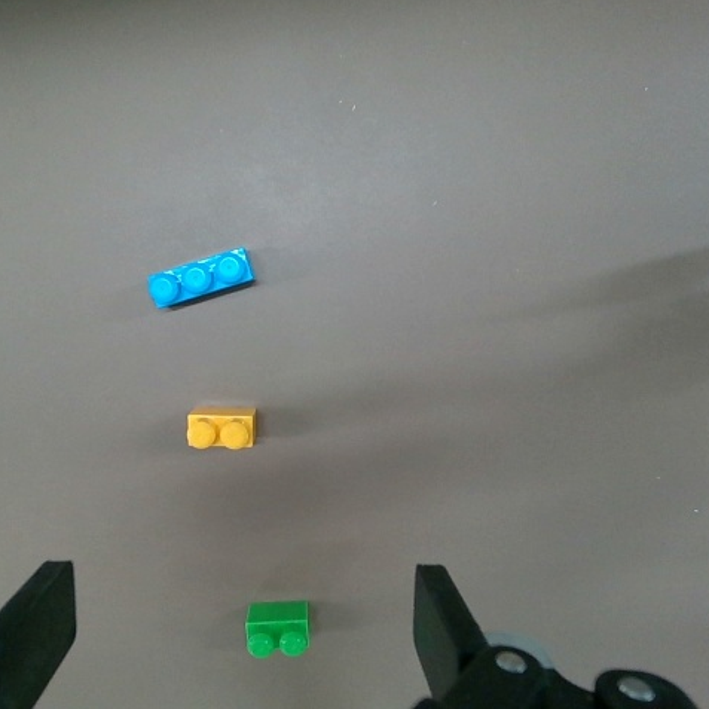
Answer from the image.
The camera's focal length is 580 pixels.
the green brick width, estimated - 2.5 inches
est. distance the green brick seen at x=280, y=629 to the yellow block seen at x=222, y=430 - 8.4 inches
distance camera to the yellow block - 21.5 inches
